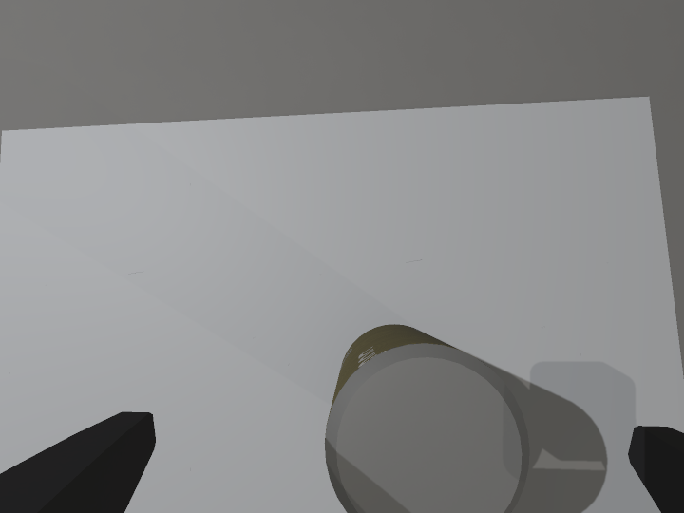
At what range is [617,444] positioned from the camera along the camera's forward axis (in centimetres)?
24.4

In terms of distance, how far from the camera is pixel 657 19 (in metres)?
0.27

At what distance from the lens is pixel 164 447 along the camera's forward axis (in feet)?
0.83

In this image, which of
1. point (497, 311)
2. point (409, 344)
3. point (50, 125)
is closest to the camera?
point (409, 344)

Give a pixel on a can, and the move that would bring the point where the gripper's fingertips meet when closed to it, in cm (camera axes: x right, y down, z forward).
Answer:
(423, 429), offset (1.5, 1.4, 3.7)

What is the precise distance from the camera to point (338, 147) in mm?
269

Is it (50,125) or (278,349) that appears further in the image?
(50,125)

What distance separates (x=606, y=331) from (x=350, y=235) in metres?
0.17

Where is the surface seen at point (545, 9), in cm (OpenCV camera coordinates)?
(13.5, -16.3, 27.5)

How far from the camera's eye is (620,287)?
253mm

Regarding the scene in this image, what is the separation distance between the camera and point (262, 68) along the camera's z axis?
0.28 m

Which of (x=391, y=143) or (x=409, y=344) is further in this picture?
(x=391, y=143)

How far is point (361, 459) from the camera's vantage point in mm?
131

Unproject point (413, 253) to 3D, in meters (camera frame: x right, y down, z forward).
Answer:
(0.045, -0.002, 0.260)

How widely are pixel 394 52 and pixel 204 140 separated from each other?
13.8cm

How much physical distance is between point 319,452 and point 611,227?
0.23 m

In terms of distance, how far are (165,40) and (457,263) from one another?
24.5 centimetres

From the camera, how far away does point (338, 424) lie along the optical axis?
0.437ft
